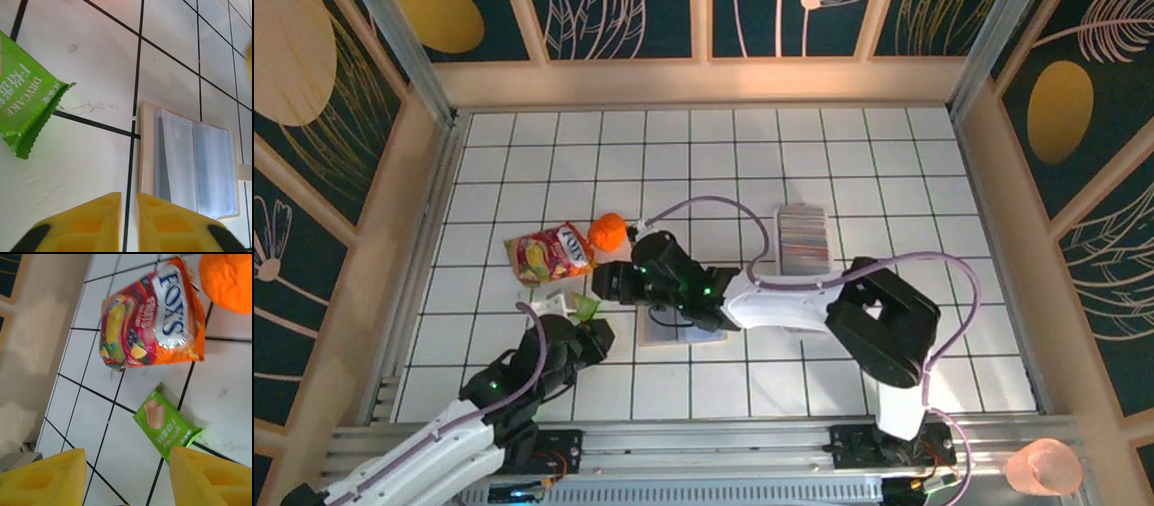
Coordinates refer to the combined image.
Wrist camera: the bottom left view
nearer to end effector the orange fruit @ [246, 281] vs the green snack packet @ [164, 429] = green snack packet
